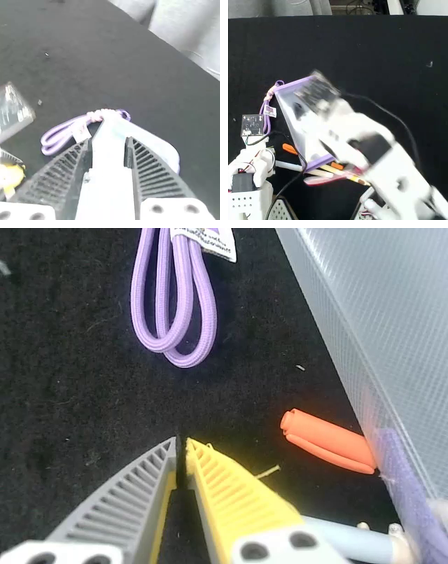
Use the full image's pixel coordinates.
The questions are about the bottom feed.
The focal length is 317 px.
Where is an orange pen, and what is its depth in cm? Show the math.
Location: (325, 442)
Opposite edges: (280, 422), (375, 460)
Size in the image = sqrt((375 - 280)^2 + (460 - 422)^2) = 102 px
Actual size: about 4.0 cm
Distance = focal length * actual size / size in the image = 317 * 4.0 / 102 = 12.4 cm
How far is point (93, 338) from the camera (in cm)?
13.9
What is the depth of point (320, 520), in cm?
12.7
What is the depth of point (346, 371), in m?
0.13
